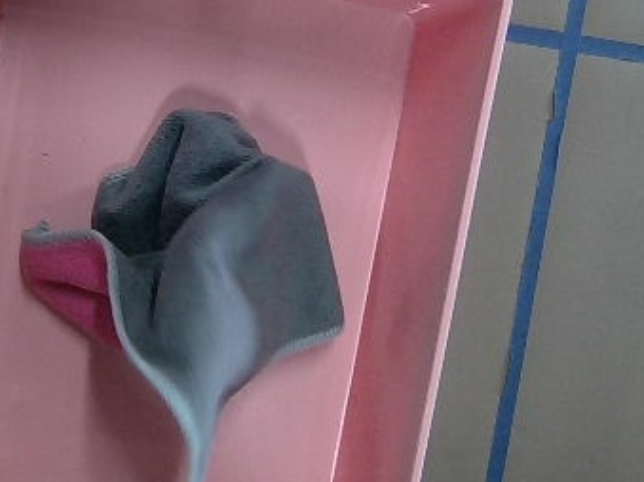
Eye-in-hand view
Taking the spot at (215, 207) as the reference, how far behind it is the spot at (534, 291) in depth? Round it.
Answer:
9 cm.
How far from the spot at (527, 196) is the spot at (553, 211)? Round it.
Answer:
2 cm.
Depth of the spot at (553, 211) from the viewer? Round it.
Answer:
53 cm.
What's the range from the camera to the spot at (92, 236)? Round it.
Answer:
44 cm.
